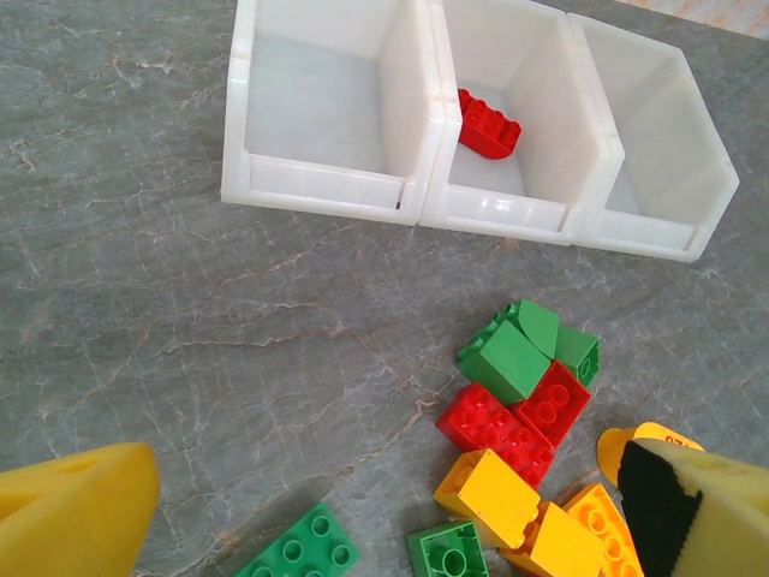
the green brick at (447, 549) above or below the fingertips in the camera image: below
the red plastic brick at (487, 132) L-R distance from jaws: right 8 centimeters
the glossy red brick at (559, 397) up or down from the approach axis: down
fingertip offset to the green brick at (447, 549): right 3 centimeters; down 15 centimeters; forward 9 centimeters
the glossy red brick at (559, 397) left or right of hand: right
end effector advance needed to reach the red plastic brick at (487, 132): 31 centimeters
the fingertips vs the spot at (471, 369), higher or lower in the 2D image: lower
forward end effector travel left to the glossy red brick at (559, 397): 17 centimeters
